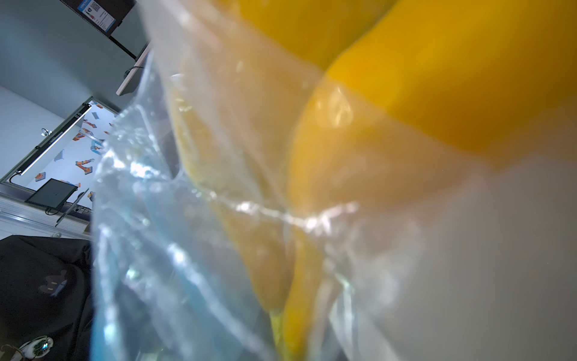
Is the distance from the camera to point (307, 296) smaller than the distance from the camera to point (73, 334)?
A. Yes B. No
A
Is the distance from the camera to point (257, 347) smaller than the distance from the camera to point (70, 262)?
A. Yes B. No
A
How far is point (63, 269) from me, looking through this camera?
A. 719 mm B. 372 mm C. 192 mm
A
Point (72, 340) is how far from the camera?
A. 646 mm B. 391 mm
A
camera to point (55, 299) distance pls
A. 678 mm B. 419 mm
A
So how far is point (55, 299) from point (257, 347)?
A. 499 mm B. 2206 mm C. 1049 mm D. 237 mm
C
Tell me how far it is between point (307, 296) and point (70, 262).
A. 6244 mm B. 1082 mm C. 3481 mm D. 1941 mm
B
